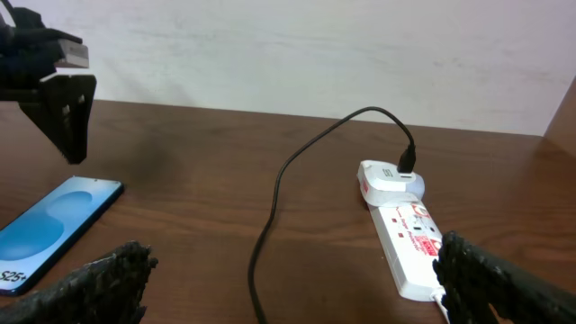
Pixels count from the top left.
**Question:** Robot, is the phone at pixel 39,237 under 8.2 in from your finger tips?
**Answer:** Nope

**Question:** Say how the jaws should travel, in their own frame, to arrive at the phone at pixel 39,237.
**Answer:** Left by 9.5 in, then down by 4.5 in, then forward by 6.0 in

